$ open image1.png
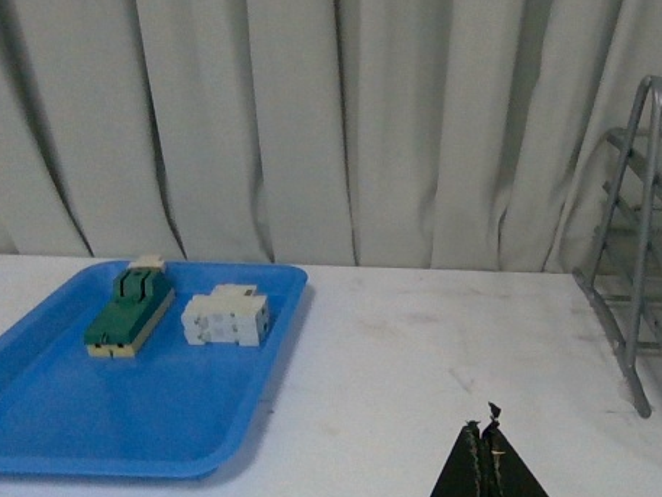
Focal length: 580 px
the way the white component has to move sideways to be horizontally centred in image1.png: right.
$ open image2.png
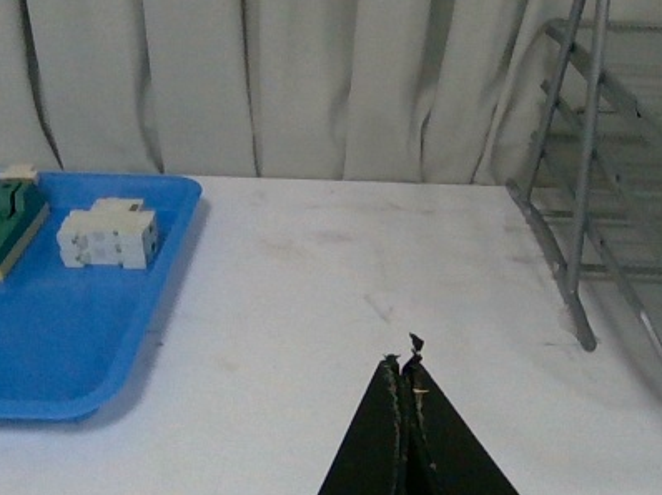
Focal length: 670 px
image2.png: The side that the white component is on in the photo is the left.
